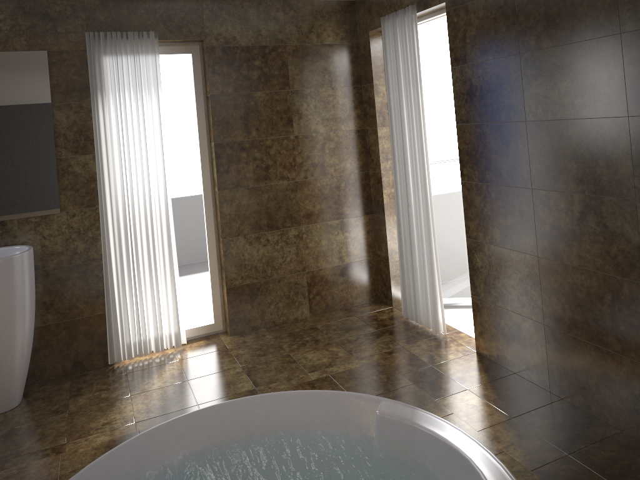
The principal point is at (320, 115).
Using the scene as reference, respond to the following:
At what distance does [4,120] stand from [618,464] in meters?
3.75

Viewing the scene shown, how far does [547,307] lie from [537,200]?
556 millimetres

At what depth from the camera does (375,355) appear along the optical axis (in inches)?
135

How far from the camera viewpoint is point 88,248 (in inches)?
143

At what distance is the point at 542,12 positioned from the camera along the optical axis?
106 inches

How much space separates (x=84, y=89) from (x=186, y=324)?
207cm

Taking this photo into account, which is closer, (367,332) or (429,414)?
(429,414)

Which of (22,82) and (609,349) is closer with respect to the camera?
(609,349)

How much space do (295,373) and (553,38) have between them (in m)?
2.43

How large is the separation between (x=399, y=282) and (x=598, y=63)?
2540 mm

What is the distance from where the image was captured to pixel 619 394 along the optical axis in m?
2.45

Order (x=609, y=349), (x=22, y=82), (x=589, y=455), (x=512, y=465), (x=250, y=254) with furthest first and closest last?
(x=250, y=254), (x=22, y=82), (x=609, y=349), (x=589, y=455), (x=512, y=465)

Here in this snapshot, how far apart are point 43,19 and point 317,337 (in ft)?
9.40

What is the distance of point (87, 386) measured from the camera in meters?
3.36

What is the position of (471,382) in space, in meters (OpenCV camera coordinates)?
(0.84, 1.48, 3.01)

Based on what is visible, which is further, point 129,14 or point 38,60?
point 129,14

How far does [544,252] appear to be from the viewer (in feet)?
9.17

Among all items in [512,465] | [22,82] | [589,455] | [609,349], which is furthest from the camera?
[22,82]

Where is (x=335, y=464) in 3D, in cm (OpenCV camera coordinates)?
(6, 147, 227)

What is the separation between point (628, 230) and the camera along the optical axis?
2347 millimetres

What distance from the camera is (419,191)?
3756mm

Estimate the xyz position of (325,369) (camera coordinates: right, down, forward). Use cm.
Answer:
(4, 156, 331)

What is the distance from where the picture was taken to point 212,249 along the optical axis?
13.3 ft
